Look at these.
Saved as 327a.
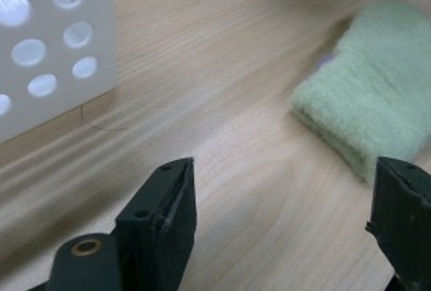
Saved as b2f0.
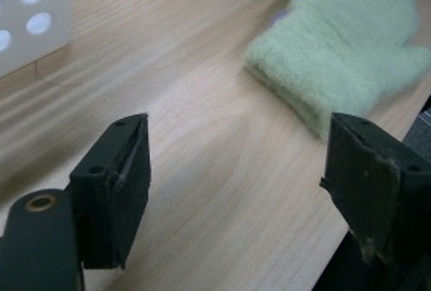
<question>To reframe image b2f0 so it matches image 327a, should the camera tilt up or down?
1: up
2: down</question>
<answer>1</answer>
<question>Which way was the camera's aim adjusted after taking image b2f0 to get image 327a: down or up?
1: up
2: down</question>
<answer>1</answer>
